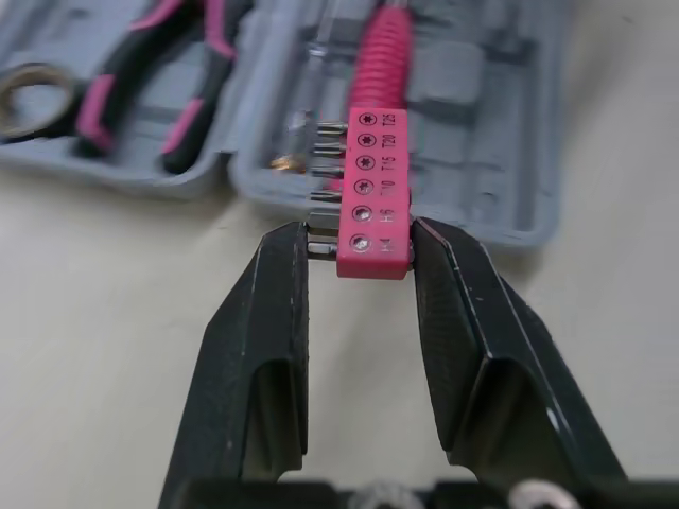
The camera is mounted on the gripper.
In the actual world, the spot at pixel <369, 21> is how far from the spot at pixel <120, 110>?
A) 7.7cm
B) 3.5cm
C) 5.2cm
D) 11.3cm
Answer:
D
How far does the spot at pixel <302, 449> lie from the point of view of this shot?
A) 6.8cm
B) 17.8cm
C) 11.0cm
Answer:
A
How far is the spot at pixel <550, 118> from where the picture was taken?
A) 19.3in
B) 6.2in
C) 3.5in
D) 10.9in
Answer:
B
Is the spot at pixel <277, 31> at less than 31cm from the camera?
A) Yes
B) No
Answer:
A
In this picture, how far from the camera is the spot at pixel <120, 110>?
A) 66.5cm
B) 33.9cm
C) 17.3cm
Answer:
C
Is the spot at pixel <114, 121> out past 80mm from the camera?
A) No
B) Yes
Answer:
B
